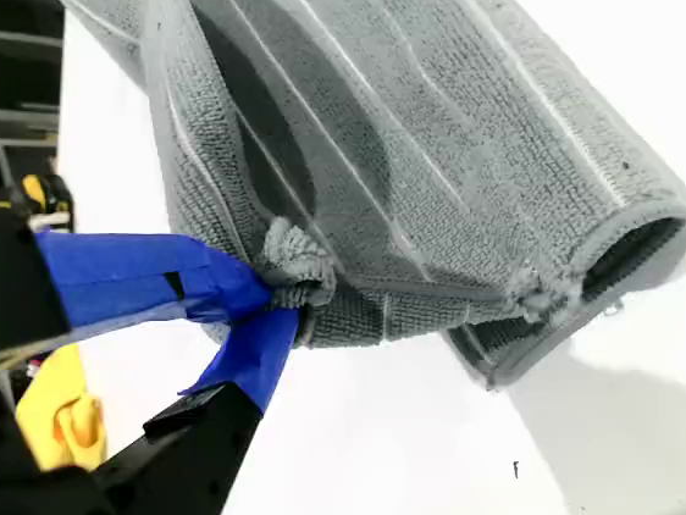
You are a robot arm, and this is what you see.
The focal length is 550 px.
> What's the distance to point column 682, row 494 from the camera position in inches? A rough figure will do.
6 inches
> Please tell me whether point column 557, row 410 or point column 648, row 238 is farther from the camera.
point column 557, row 410
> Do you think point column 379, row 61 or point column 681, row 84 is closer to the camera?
point column 681, row 84
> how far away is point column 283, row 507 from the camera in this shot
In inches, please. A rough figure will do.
13 inches
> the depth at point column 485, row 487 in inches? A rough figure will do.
8 inches
